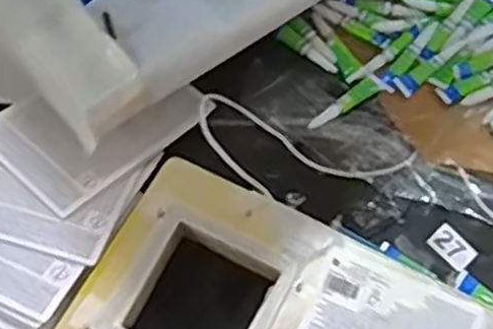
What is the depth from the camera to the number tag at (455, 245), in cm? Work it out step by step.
Opposite edges: (434, 231), (469, 264)
Physical span across the line of sight ≈ 4.0 cm
Apparent span = √((469 - 434)² + (264 - 231)²) = 48 px
Focal length ≈ 730 px
Distance from the camera = focal length × physical span / apparent span = 730 × 4.0 / 48 = 60.8 cm
